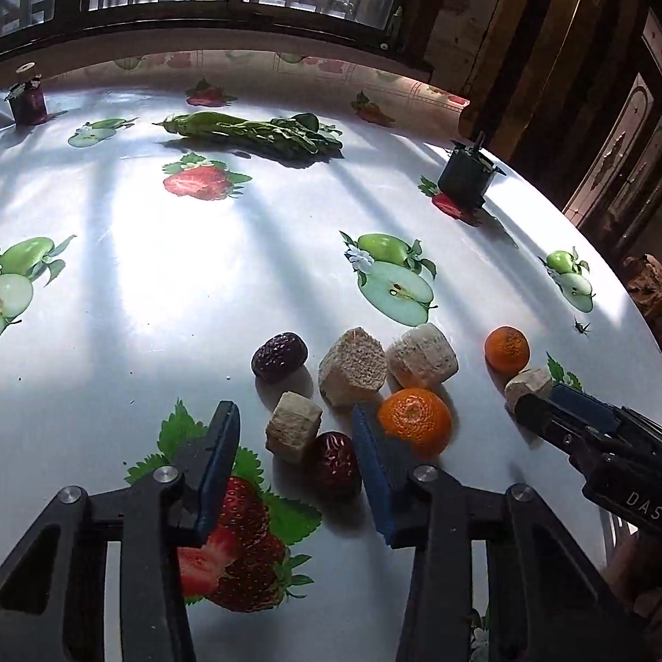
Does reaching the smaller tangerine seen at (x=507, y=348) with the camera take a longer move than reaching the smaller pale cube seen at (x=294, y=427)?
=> yes
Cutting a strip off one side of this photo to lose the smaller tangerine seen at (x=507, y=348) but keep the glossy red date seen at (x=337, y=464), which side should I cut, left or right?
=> right
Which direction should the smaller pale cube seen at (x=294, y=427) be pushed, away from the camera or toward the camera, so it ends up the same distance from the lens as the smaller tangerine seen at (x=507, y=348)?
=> away from the camera
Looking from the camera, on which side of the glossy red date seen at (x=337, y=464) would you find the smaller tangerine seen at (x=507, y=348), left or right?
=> right
